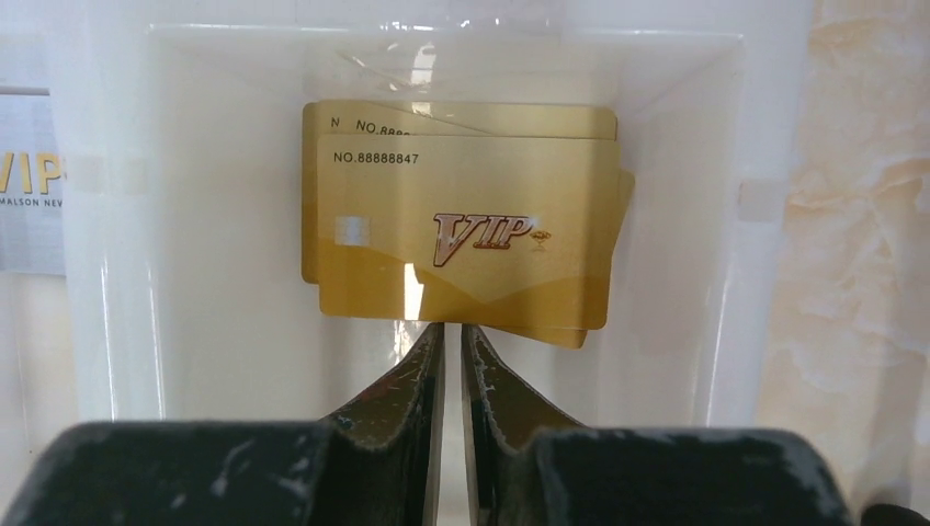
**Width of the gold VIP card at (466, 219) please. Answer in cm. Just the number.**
5.3

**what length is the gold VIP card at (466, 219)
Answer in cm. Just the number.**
8.5

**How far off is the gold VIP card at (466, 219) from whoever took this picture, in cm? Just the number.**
13.6

